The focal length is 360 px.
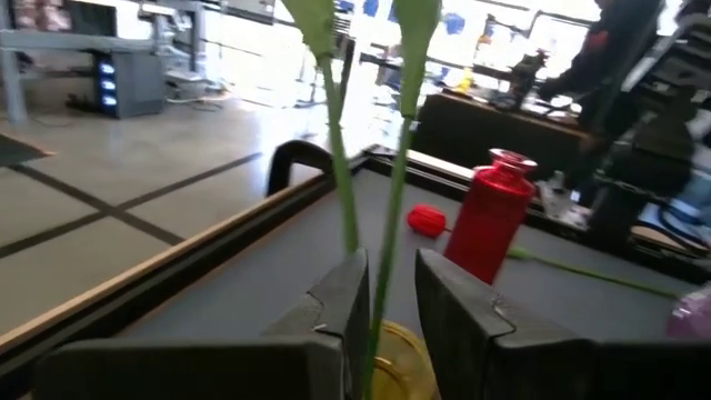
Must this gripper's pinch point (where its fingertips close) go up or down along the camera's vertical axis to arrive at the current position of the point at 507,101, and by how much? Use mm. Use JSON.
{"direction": "up", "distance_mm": 523}

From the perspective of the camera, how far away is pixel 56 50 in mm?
2450

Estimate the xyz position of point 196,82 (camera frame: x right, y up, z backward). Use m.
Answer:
(-1.678, 1.241, -3.679)

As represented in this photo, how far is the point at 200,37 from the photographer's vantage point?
3.874m

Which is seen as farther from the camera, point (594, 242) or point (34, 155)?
point (34, 155)

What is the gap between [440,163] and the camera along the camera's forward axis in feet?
2.222

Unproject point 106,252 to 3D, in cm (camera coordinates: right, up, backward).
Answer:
(-102.4, -20.0, -144.2)

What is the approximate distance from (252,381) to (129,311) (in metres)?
0.239

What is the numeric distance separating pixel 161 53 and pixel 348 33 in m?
1.784

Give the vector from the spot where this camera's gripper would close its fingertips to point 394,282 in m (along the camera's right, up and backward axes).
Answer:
(0.022, -0.052, -0.214)

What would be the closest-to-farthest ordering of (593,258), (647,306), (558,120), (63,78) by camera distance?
(647,306) → (593,258) → (558,120) → (63,78)

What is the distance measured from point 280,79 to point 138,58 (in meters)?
1.869

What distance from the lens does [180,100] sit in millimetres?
3427

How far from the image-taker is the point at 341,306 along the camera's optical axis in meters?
0.069

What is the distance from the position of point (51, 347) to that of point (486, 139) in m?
1.632

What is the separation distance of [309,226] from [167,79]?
3.812m

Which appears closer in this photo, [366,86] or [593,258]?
[593,258]

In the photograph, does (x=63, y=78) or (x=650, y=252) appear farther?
(x=63, y=78)

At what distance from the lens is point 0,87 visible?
2.268m

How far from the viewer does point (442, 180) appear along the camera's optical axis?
0.551 meters

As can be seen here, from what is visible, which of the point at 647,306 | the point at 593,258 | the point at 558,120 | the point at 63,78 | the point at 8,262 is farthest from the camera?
the point at 63,78

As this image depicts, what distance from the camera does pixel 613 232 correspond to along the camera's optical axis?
0.483 m

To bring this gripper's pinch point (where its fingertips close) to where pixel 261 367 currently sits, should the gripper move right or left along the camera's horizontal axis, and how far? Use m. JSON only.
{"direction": "left", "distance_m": 0.020}

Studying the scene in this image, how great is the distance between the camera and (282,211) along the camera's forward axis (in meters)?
0.372

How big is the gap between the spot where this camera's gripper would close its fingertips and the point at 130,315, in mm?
201

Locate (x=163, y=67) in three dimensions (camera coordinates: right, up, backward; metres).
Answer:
(-1.624, 1.132, -2.967)

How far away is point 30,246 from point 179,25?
9.440 ft
